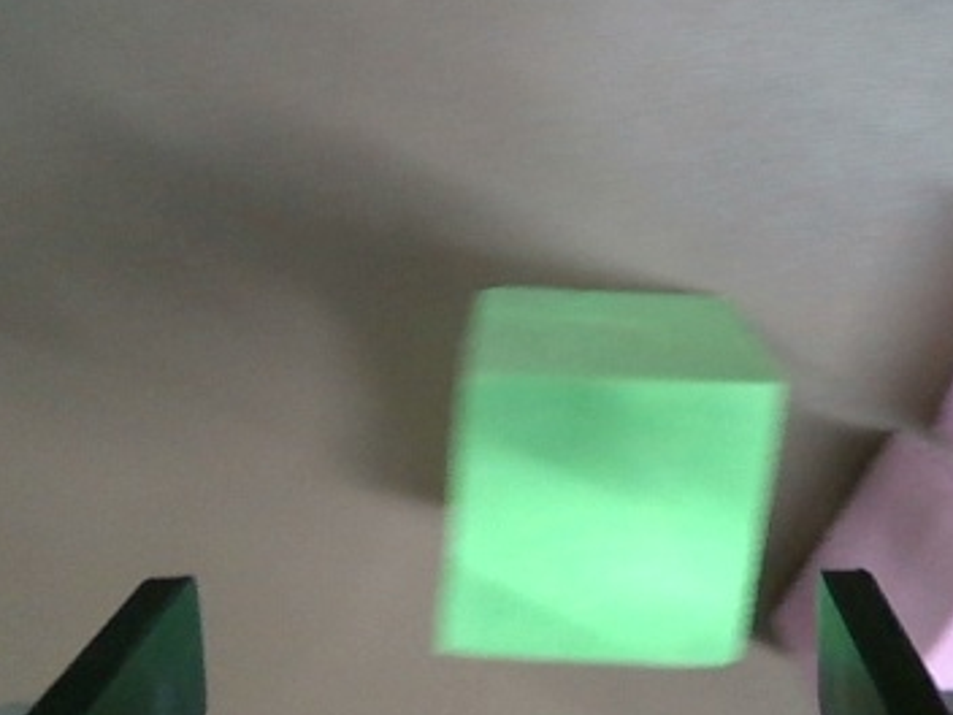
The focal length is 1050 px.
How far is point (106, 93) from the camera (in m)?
0.236
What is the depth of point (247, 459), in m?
0.255
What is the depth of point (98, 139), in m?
0.237
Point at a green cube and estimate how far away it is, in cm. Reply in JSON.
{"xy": [610, 478], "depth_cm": 20.1}
